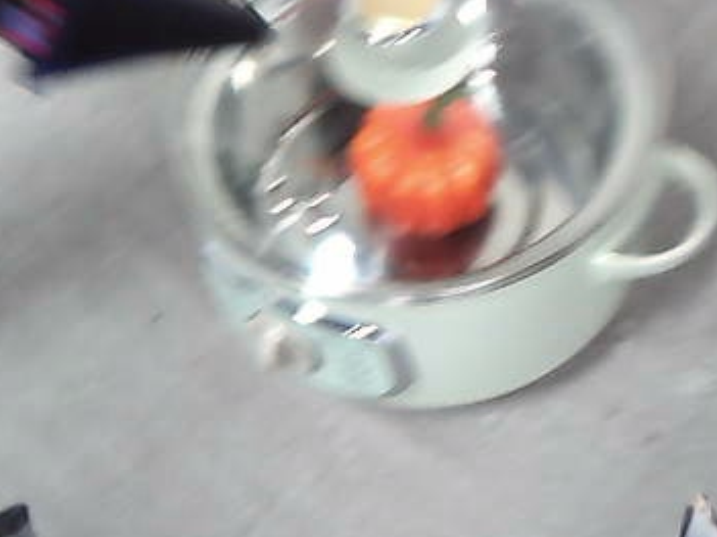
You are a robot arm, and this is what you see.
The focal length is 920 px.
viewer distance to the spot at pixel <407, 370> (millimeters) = 440
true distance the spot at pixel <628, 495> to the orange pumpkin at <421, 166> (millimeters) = 203
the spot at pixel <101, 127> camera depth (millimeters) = 656
